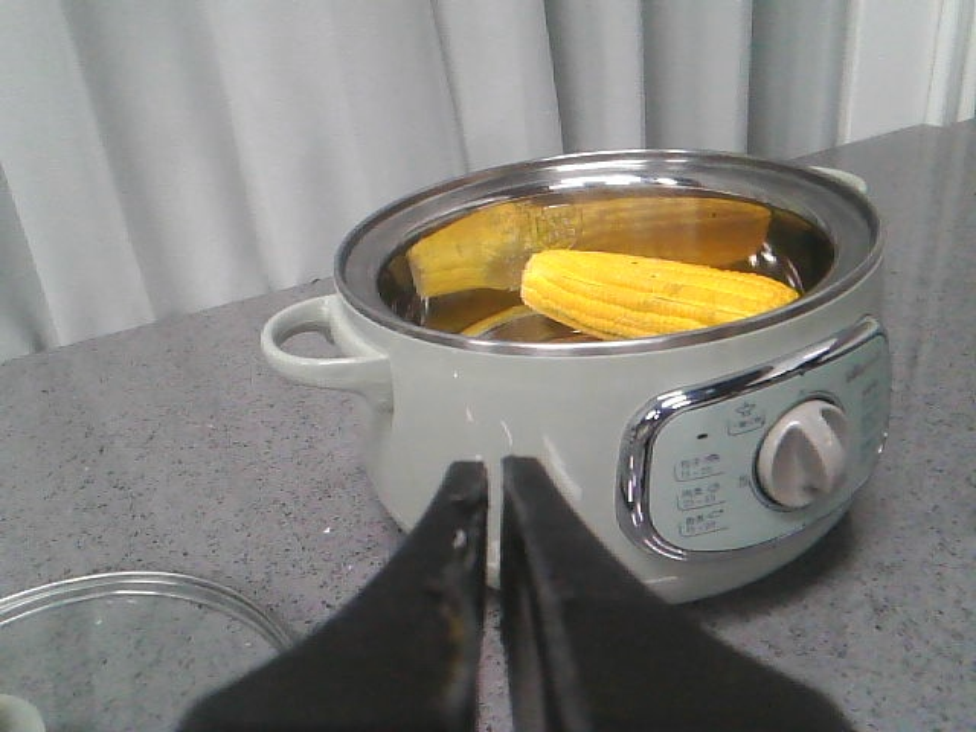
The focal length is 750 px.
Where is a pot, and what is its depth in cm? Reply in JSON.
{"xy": [709, 450], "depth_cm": 25.4}
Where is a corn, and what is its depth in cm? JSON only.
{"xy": [482, 250], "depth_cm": 43.1}
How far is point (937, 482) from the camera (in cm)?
38.8
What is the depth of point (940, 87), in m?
0.857
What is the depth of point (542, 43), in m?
0.670
